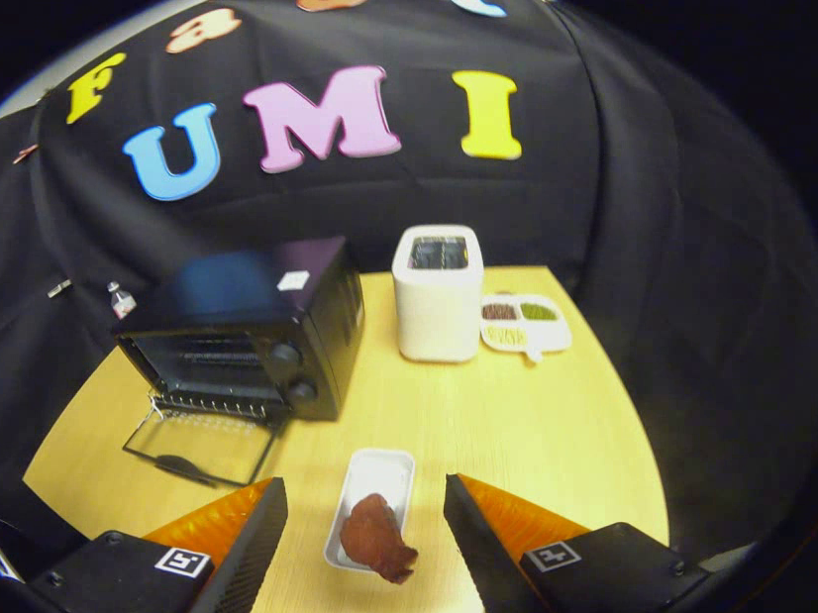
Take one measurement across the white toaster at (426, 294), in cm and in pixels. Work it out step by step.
Physical size ≈ 11.8 cm
Opposite edges: (395, 294), (483, 294)
Size in the image = 483 - 395 = 88 px
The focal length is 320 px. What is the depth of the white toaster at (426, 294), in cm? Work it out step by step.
Depth = focal length × physical size / size in the image = 320 × 11.8 / 88 = 42.9 cm
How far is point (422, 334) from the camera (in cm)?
45.4
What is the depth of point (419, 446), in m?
0.373
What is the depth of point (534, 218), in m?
0.714
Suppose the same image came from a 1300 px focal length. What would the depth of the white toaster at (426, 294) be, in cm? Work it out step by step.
Depth = focal length × physical size / size in the image = 1300 × 11.8 / 88 = 174.3 cm
